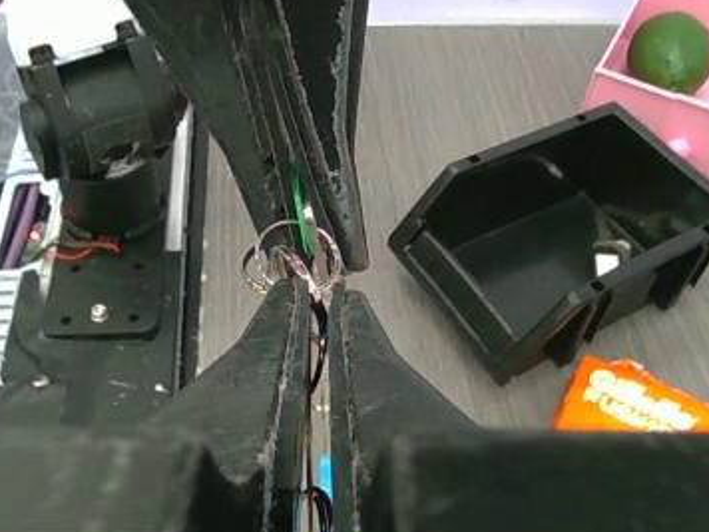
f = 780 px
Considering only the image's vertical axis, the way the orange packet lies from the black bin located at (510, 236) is down.
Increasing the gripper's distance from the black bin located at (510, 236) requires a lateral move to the left.
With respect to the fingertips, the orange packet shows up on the right side of the frame.
